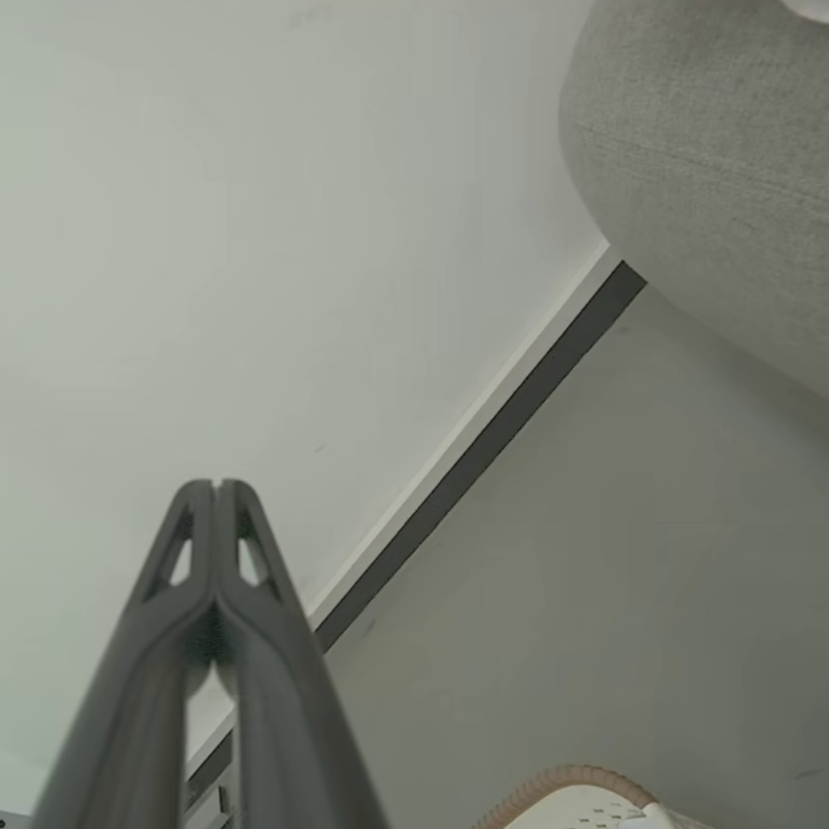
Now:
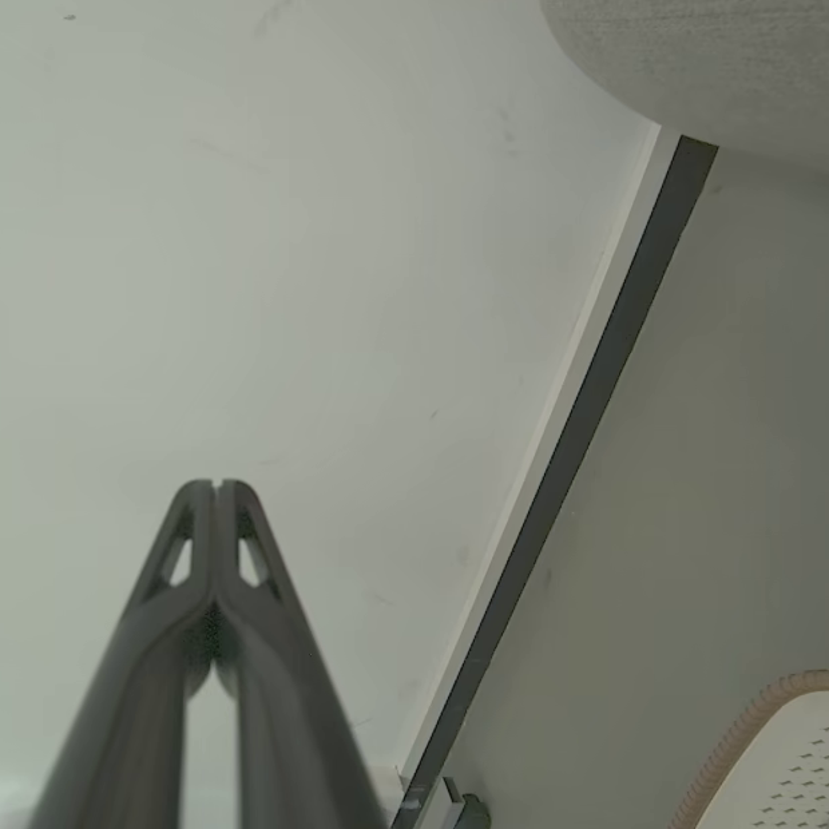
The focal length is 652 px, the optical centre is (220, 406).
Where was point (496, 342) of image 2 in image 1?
[399, 397]
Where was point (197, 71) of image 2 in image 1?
[218, 36]
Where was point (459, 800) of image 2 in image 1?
[227, 810]
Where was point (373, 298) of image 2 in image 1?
[306, 318]
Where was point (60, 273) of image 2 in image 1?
[10, 182]
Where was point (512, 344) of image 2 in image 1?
[413, 403]
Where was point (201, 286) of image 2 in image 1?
[148, 248]
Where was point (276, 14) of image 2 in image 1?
[312, 13]
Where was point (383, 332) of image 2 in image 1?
[304, 352]
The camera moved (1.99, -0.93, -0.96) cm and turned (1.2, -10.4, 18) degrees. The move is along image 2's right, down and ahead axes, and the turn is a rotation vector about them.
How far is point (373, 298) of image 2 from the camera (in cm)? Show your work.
Match in image 1: (306, 318)
Lens distortion: small
With the camera's turn undone = (306, 318) rotated by (-1.2, 10.4, -18) degrees = (397, 287)
Parallax in x = 397 - 373 = 24 px
Pixels from centre = 397 - 220 = 177 px
Depth = (focal length * move right - pixels from centre * move ahead) / parallax = (652 * 1.99 - 177 * (-0.96)) / 24 = (1297.48 - (-169.92)) / 24 = 1467.4 / 24 = 61.1 cm
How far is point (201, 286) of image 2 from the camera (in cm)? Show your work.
Match in image 1: (148, 248)
Lens distortion: small
With the camera's turn undone = (148, 248) rotated by (-1.2, 10.4, -18) degrees = (222, 275)
Parallax in x = 222 - 201 = 21 px
Pixels from centre = 222 - 220 = 2 px
Depth = (focal length * move right - pixels from centre * move ahead) / parallax = (652 * 1.99 - 2 * (-0.96)) / 21 = (1297.48 - (-1.92)) / 21 = 1299.4 / 21 = 61.9 cm
